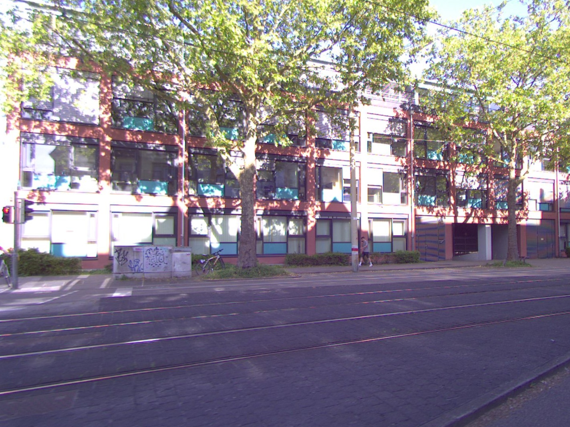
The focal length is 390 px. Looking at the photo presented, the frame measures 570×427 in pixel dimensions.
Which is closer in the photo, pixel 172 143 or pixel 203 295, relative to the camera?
pixel 203 295

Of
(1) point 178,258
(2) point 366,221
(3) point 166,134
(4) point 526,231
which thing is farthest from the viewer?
(4) point 526,231

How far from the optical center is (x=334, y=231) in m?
25.4

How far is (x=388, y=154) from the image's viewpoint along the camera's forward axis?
26422 mm

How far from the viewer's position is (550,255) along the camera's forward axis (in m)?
28.4

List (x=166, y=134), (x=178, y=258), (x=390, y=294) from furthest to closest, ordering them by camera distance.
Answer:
(x=166, y=134)
(x=178, y=258)
(x=390, y=294)

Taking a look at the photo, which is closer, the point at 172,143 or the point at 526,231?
the point at 172,143

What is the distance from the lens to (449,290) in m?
9.85

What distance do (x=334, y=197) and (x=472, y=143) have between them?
1261 cm

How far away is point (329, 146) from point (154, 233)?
37.5 ft

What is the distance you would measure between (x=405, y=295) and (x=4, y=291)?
1257 cm

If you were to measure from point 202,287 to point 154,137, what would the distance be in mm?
11948

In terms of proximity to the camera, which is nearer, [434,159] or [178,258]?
[178,258]

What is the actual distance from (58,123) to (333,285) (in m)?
16.4

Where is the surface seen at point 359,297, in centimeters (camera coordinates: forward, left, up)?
(909, -177, -189)

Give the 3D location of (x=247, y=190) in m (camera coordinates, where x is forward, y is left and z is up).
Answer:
(17.84, 1.64, 0.96)

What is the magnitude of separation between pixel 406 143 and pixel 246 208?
14388 mm

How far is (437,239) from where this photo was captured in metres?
27.6

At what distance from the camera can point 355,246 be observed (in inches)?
808

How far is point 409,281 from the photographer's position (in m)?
12.2

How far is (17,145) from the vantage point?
65.6 feet

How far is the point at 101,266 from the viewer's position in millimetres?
19327

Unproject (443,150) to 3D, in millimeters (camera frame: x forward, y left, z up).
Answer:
(28306, -11699, 4477)
